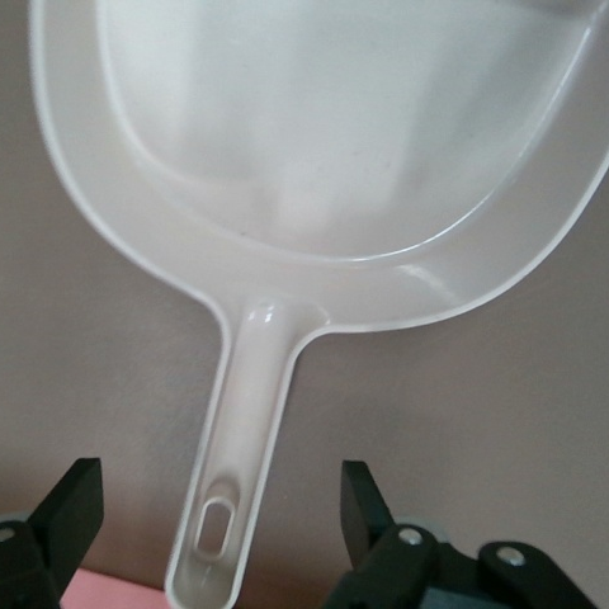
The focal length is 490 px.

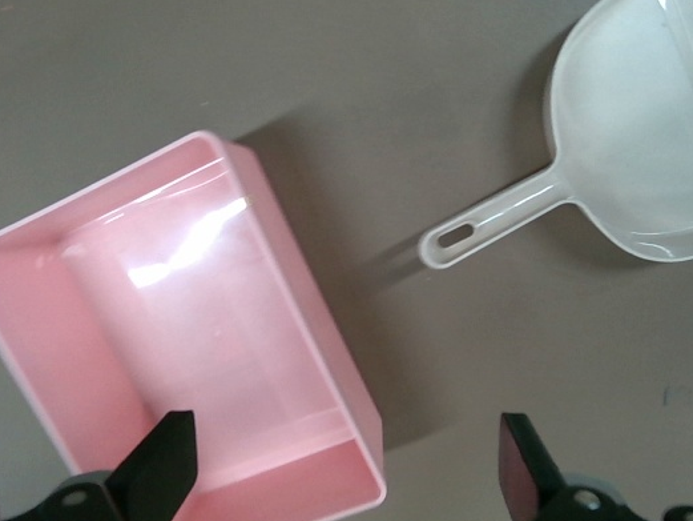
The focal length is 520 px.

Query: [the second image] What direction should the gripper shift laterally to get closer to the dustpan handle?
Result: right
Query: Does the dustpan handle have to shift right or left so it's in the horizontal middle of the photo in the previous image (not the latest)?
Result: right
